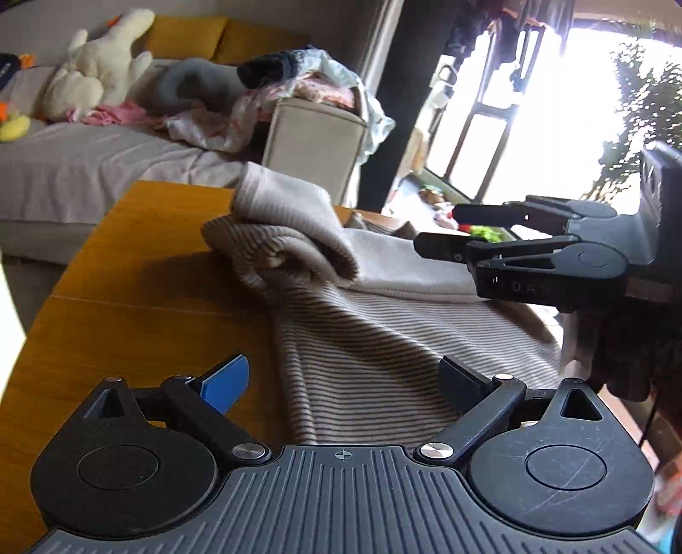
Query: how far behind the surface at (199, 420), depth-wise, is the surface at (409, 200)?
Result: around 2.810 metres
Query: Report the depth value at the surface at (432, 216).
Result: around 2.659 metres
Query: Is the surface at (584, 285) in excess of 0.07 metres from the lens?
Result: yes
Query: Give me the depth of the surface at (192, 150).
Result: around 0.755 metres
